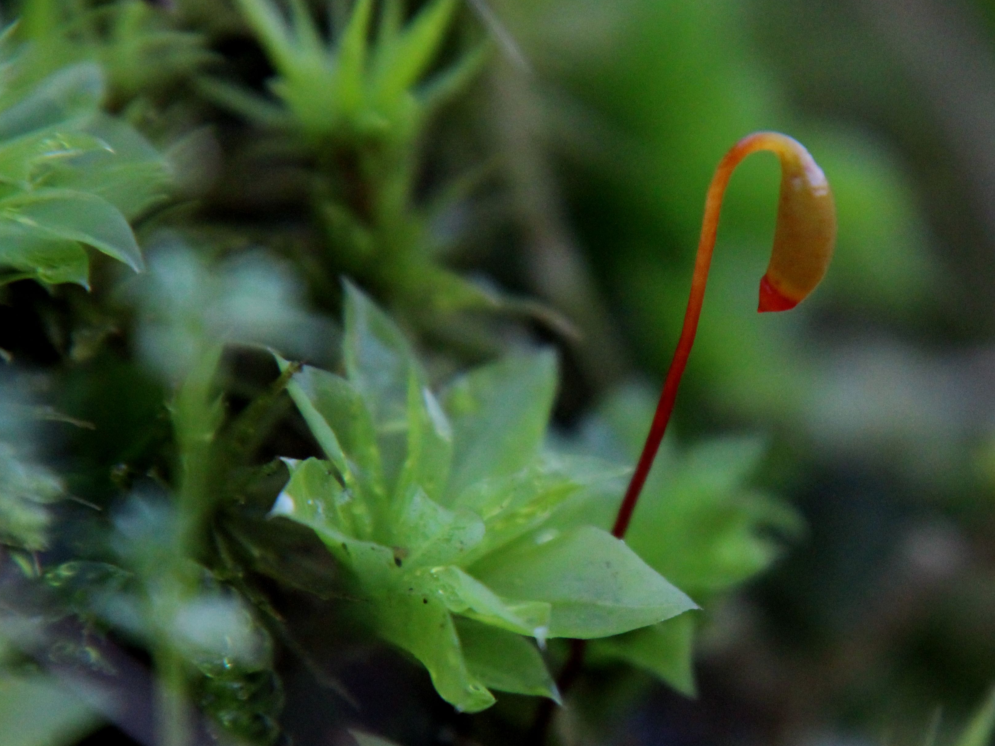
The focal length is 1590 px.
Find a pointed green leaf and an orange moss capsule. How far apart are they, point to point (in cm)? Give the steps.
Pointed green leaf: at (584, 582), depth ≈ 3.7 cm
Orange moss capsule: at (776, 283), depth ≈ 3.9 cm
Difference in the image plane ≈ 0.8 cm
Depth difference = 3.9 − 3.7 = 0.2 cm
Distance = √(difference in the image plane² + depth difference²) = √(0.8² + 0.2²) = 0.8 cm
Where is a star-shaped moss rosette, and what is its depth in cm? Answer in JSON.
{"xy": [460, 513], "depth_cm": 3.6}
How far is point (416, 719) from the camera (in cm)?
4.1
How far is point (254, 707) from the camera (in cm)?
3.7
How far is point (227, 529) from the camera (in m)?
0.04
